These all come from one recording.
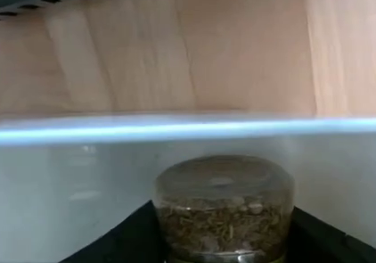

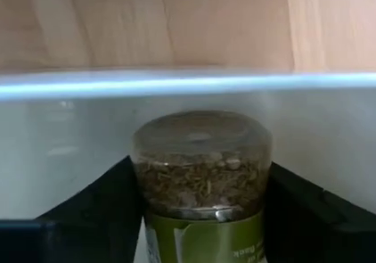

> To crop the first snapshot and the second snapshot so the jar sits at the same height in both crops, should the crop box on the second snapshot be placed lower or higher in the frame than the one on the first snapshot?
Higher.
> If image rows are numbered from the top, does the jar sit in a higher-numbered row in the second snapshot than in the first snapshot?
No.
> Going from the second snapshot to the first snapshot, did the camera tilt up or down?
Up.
